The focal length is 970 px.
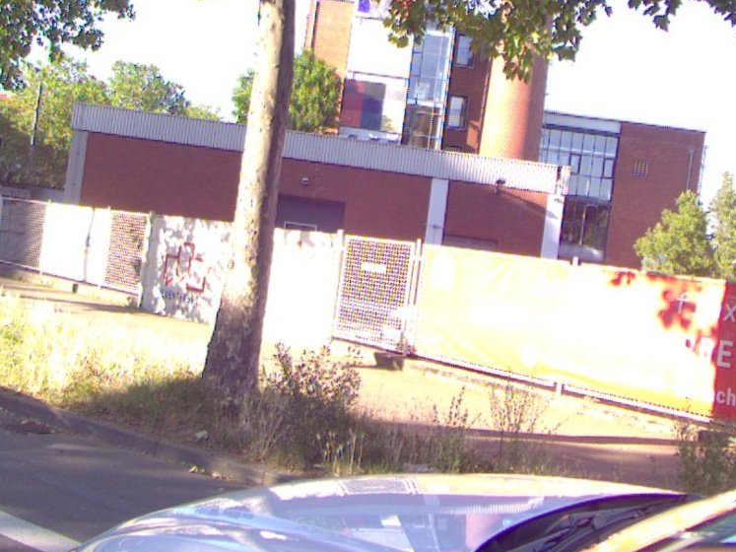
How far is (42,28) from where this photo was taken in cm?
2051

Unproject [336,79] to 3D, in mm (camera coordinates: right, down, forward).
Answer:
(-1817, -10382, 53200)

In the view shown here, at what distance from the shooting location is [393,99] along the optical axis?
178ft

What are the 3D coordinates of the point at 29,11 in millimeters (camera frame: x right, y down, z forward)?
(-6481, -4864, 18143)

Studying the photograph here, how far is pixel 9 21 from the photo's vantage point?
19.0m

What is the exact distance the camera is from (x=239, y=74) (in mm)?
54405

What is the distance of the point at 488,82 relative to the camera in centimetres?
5612

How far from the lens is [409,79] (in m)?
54.5

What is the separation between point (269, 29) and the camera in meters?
8.02

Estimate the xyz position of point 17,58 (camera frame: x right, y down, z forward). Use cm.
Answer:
(-694, -413, 1875)

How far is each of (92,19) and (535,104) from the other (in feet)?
132

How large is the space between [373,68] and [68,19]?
118ft

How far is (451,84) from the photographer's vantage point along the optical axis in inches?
2488

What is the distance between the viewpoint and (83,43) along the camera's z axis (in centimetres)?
1793
